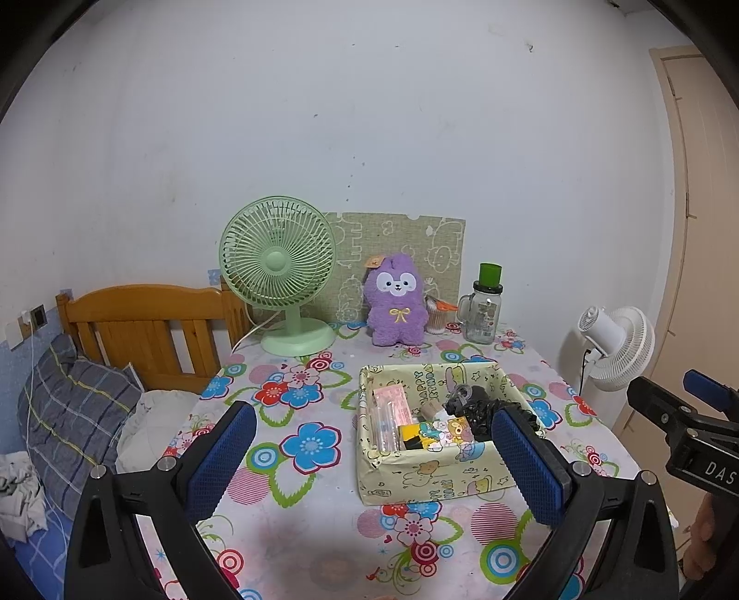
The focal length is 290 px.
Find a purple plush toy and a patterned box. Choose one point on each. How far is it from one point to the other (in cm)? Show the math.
Purple plush toy: pixel (395, 303), depth ~ 62.8 cm
Patterned box: pixel (434, 480), depth ~ 25.2 cm
Offset in the image plane ~ 20.4 cm
Depth offset = 62.8 - 25.2 = 37.6 cm
Total distance = sqrt(offset in the image plane**2 + depth offset**2) = sqrt(20.4**2 + 37.6**2) = 42.8 cm
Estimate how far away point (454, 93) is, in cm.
53.9
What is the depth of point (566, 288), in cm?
76.7
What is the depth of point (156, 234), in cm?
62.0
